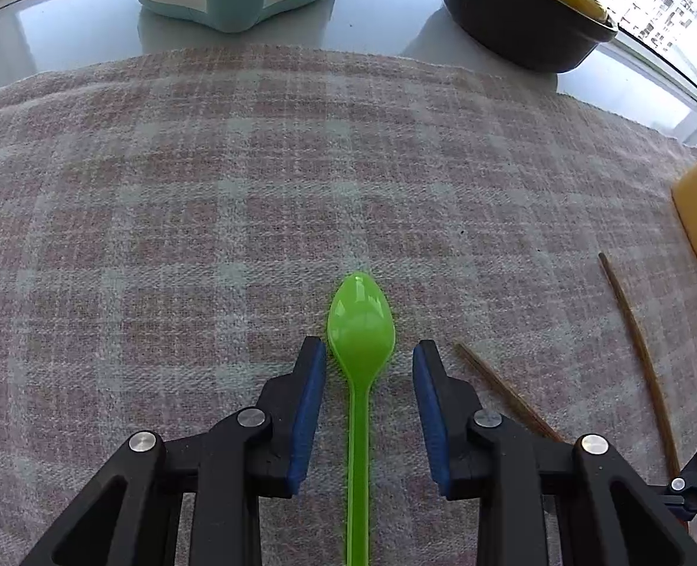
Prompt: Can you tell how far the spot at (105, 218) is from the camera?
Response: about 12.8 centimetres

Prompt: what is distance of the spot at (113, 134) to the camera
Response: about 14.1 centimetres

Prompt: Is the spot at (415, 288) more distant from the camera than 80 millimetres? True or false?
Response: true

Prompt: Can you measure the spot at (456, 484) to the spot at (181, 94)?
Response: about 20.0 centimetres

